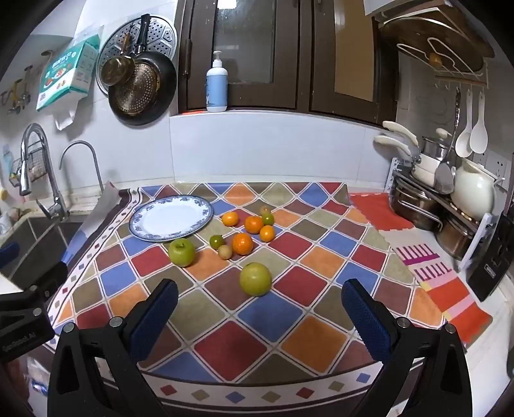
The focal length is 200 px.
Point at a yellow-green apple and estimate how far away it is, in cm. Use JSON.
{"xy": [255, 278], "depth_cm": 27.2}
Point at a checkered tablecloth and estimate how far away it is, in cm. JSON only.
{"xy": [273, 346], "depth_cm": 21.4}
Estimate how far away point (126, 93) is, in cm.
36.2
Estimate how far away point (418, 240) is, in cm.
41.6
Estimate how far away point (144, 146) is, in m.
0.494
